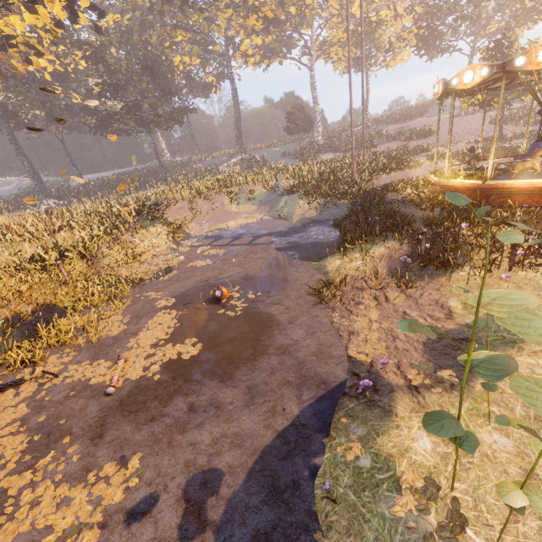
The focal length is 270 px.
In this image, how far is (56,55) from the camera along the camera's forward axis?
109ft

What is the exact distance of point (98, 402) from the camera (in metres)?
5.41

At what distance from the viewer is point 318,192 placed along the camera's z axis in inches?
693

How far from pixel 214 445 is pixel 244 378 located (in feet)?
4.43

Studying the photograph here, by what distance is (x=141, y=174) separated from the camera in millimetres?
48125

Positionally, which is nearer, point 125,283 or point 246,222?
point 125,283

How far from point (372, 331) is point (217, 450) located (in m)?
3.77

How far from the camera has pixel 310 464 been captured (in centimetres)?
374

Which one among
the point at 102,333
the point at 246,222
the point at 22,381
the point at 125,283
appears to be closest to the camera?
the point at 22,381

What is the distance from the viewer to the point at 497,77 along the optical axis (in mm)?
9523

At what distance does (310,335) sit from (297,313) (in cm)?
101

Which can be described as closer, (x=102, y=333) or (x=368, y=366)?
(x=368, y=366)

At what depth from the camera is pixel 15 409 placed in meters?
5.57

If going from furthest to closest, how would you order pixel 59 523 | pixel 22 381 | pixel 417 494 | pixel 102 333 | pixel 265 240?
1. pixel 265 240
2. pixel 102 333
3. pixel 22 381
4. pixel 59 523
5. pixel 417 494

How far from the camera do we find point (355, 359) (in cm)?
535

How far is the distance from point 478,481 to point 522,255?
16.5ft

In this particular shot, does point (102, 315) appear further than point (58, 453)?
Yes

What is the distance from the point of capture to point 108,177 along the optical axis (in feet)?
167

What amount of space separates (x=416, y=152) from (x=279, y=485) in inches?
1119

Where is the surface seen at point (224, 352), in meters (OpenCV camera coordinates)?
(-1.06, 1.87, 6.21)

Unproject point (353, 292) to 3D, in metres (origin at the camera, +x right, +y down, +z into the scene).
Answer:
(2.26, 0.59, 7.43)

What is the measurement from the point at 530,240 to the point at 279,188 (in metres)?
15.6

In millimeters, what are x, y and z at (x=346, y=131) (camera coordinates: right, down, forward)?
(13530, -24868, 48375)
